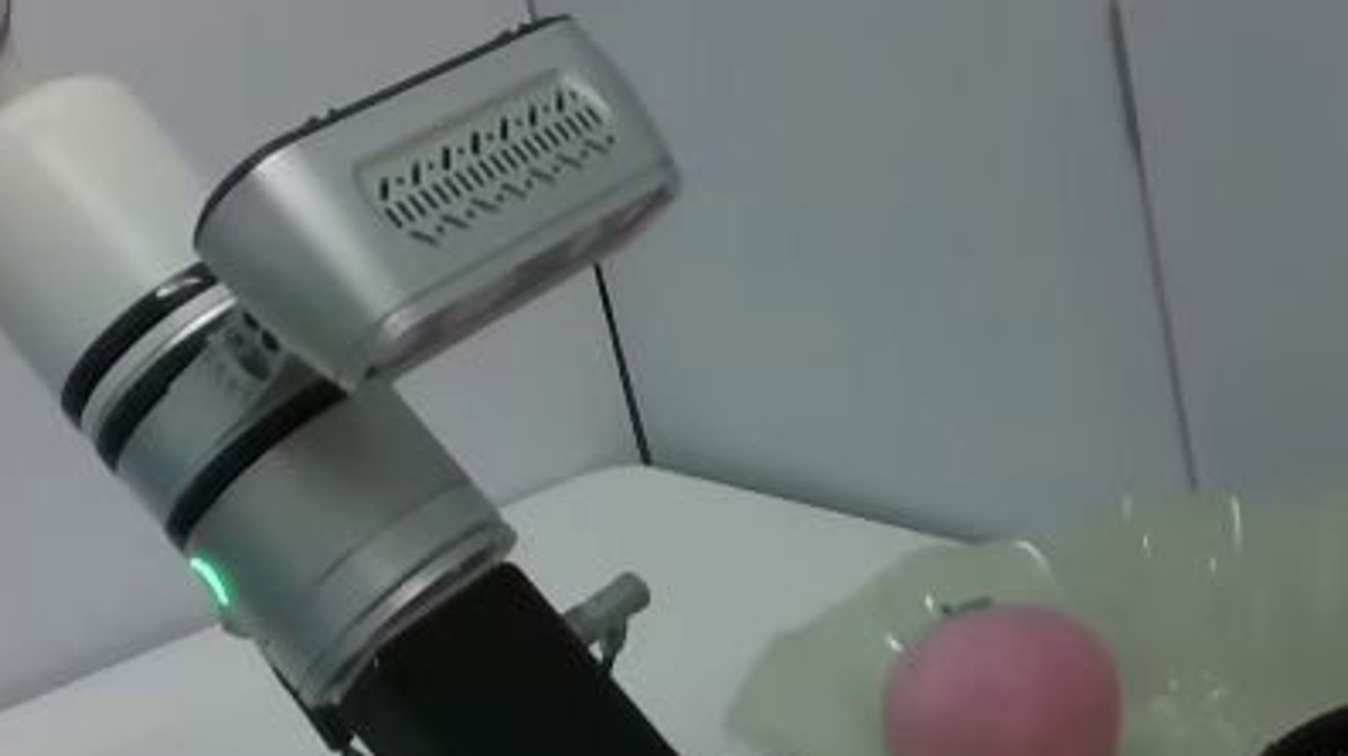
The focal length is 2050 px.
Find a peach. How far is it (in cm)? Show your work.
Location: (1002, 713)
Edge pixels: (893, 670), (1119, 745)
Span in pixels = √((1119 − 893)² + (745 − 670)²) = 238 px
Physical span ≈ 6.6 cm
Depth = focal length × physical span / span in pixels = 2050 × 6.6 / 238 = 56.8 cm
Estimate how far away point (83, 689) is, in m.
0.903
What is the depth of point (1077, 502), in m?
0.758
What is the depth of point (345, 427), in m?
0.402
